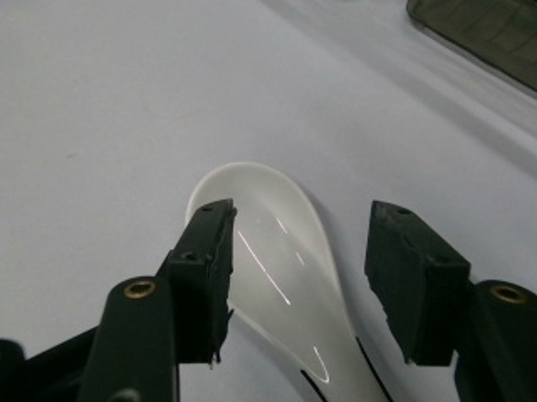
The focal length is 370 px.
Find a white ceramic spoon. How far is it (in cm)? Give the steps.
Pixel: (286, 298)
Opposite edges: (240, 316), (335, 266)
Span in the image = √((335 − 240)² + (316 − 266)²) = 107 px
Real span ≈ 3.1 cm
Depth = focal length × real span / span in the image = 370 × 3.1 / 107 = 10.7 cm
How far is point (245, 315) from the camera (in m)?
0.11
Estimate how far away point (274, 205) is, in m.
0.11
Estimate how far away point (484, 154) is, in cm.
13.5
